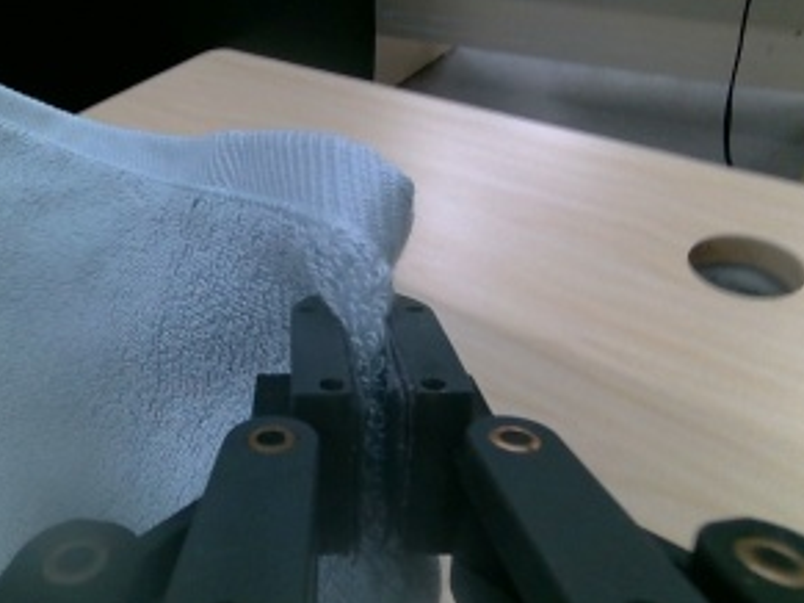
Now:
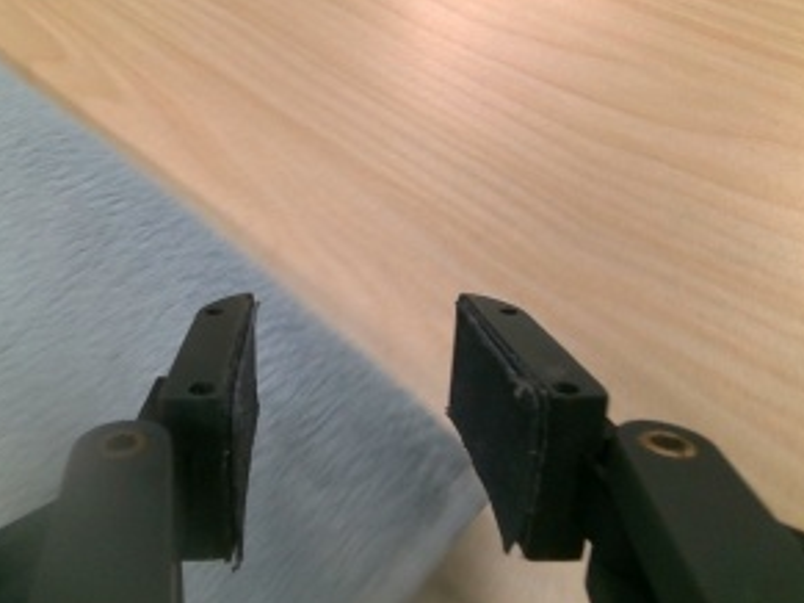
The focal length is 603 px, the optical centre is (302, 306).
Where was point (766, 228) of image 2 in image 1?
hidden
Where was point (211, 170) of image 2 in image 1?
hidden
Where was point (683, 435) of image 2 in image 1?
on the gripper
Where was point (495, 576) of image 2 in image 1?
out of view
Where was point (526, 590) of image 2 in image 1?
out of view
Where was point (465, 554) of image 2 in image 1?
out of view
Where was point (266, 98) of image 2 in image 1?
hidden
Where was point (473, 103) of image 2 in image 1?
hidden
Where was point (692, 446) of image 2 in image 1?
on the gripper
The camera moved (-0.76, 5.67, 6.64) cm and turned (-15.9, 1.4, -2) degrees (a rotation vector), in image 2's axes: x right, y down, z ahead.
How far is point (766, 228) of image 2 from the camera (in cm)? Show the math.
Same point in image 1: hidden, so can't triangulate
Depth ≈ 15.8 cm
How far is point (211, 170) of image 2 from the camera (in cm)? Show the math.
Same point in image 1: hidden, so can't triangulate
Depth ≈ 19.4 cm
